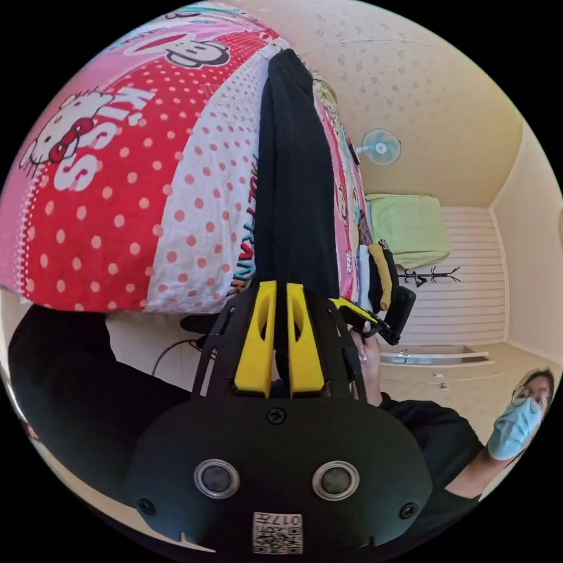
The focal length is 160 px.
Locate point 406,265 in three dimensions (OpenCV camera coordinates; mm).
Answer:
(1518, -269, 1720)

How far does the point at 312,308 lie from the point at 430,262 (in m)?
2.316

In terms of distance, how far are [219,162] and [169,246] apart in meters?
0.088

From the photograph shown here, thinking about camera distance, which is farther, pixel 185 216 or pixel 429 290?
pixel 429 290

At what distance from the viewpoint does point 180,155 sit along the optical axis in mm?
87

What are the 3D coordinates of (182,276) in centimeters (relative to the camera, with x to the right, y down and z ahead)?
(-8.2, -0.8, 11.8)

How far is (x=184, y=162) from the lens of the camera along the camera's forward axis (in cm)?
9.1

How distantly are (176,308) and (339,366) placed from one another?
150 mm

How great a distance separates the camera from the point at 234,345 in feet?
0.246

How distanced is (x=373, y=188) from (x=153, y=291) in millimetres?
2315

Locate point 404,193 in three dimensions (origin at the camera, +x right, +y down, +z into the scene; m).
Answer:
(1.524, -1.180, 1.563)

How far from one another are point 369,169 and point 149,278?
2.044 meters

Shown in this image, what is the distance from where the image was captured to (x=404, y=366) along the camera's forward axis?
1.267m

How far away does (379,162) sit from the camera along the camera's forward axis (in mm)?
1008

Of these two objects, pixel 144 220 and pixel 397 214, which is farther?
pixel 397 214

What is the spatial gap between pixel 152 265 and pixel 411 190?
2.464 metres

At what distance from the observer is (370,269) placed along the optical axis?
71.6cm

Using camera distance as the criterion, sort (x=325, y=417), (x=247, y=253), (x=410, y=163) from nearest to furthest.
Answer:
(x=325, y=417), (x=247, y=253), (x=410, y=163)

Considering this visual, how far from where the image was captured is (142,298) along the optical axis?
100 mm

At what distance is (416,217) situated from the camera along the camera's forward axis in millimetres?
1495

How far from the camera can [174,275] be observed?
0.369ft

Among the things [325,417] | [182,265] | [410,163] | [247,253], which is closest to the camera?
[325,417]

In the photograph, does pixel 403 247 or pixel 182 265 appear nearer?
pixel 182 265
